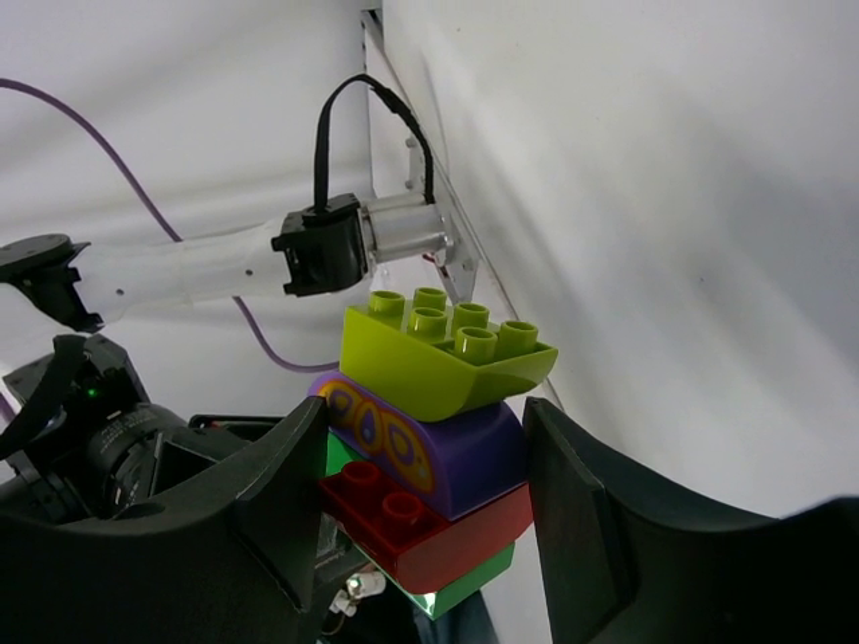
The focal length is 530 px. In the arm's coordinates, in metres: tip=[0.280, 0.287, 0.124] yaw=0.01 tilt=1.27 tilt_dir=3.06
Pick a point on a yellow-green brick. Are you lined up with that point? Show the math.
Yellow-green brick: pixel (448, 354)
Where the gripper would land if lowered vertically: (802, 308)
Error right in the image: about 0.010 m, ignoring height (the point only appears left of the landing spot because of the viewpoint)
Error up in the image: about 0.031 m, ignoring height (the point only appears below the landing spot because of the viewpoint)
Image right, in the arm's axes = (cos(yaw), sin(yaw)) = (cos(0.01), sin(0.01)) = (1.000, 0.010)
Image up, in the arm's axes = (-sin(yaw), cos(yaw)) = (-0.010, 1.000)
Move = error right * image right + error up * image up = 0.010 * (1.000, 0.010) + 0.031 * (-0.010, 1.000) = (0.010, 0.031) m
Target = tip + move = (0.280, 0.287) + (0.010, 0.031) = (0.290, 0.318) m
Distance to move = sqrt(0.010^2 + 0.031^2) = 0.033 m
Lined up (within 0.02 m)? 0.033 >= 0.02, so no
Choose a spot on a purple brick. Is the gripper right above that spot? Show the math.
Purple brick: pixel (438, 450)
Where the gripper would land if lowered vertically: (802, 308)
Error right in the image: about 0.026 m, ignoring height (the point only appears left of the landing spot because of the viewpoint)
Error up in the image: about 0.019 m, ignoring height (the point only appears below the landing spot because of the viewpoint)
Image right, in the arm's axes = (cos(yaw), sin(yaw)) = (cos(0.01), sin(0.01)) = (1.000, 0.010)
Image up, in the arm's axes = (-sin(yaw), cos(yaw)) = (-0.010, 1.000)
Move = error right * image right + error up * image up = 0.026 * (1.000, 0.010) + 0.019 * (-0.010, 1.000) = (0.026, 0.019) m
Target = tip + move = (0.280, 0.287) + (0.026, 0.019) = (0.306, 0.306) m
Distance to move = sqrt(0.026^2 + 0.019^2) = 0.032 m
Lined up (within 0.02 m)? 0.032 >= 0.02, so no
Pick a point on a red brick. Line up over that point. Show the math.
Red brick: pixel (430, 525)
Where the gripper would land if lowered vertically: (802, 308)
Error right in the image: about 0.036 m, ignoring height (the point only appears left of the landing spot because of the viewpoint)
Error up in the image: about 0.005 m, ignoring height (the point only appears below the landing spot because of the viewpoint)
Image right, in the arm's axes = (cos(yaw), sin(yaw)) = (cos(0.01), sin(0.01)) = (1.000, 0.010)
Image up, in the arm's axes = (-sin(yaw), cos(yaw)) = (-0.010, 1.000)
Move = error right * image right + error up * image up = 0.036 * (1.000, 0.010) + 0.005 * (-0.010, 1.000) = (0.036, 0.005) m
Target = tip + move = (0.280, 0.287) + (0.036, 0.005) = (0.316, 0.292) m
Distance to move = sqrt(0.036^2 + 0.005^2) = 0.036 m
Lined up before the move (within 0.02 m)? 0.036 >= 0.02, so no
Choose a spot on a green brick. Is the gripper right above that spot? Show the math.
Green brick: pixel (467, 578)
Where the gripper would land if lowered vertically: (802, 308)
Error right in the image: about 0.043 m, ignoring height (the point only appears left of the landing spot because of the viewpoint)
Error up in the image: about -0.017 m
Image right, in the arm's axes = (cos(yaw), sin(yaw)) = (cos(0.01), sin(0.01)) = (1.000, 0.010)
Image up, in the arm's axes = (-sin(yaw), cos(yaw)) = (-0.010, 1.000)
Move = error right * image right + error up * image up = 0.043 * (1.000, 0.010) + (-0.017) * (-0.010, 1.000) = (0.043, -0.017) m
Target = tip + move = (0.280, 0.287) + (0.043, -0.017) = (0.323, 0.270) m
Distance to move = sqrt(0.043^2 + (-0.017)^2) = 0.046 m
Lined up (within 0.02 m)? 0.046 >= 0.02, so no
